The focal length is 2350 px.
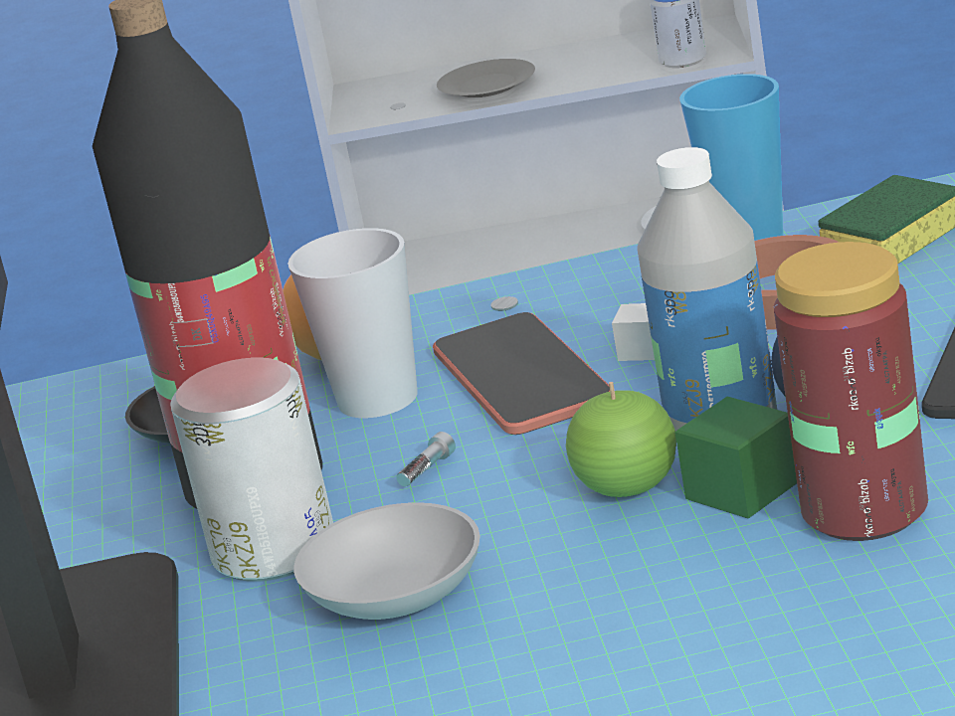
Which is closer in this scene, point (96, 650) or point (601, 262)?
point (96, 650)

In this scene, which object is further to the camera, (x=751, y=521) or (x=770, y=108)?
(x=770, y=108)

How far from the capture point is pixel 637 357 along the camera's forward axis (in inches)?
59.51

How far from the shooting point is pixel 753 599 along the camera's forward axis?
123.6cm

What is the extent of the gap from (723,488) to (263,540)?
0.854 feet

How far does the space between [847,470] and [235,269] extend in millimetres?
372

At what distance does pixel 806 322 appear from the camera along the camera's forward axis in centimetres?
121.6

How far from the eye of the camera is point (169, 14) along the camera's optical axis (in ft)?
16.517

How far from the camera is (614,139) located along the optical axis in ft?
11.697

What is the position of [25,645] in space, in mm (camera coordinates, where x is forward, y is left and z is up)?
(1241, 238, -152)

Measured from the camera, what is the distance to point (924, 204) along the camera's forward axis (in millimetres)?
1582

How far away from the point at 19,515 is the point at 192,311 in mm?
200

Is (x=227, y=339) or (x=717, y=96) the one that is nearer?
(x=227, y=339)

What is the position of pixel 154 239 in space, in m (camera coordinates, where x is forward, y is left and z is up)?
(1.345, 0.184, 0.068)

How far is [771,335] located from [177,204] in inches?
16.00

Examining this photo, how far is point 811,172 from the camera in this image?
3.627m

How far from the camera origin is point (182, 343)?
1373 mm
